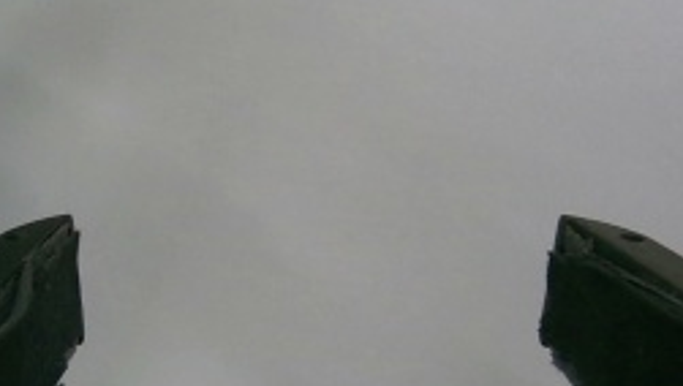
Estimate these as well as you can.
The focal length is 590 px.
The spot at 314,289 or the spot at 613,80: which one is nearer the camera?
The spot at 314,289.

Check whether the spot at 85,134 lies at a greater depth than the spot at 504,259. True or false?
True.

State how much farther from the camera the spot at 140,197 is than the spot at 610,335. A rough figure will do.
15 cm.

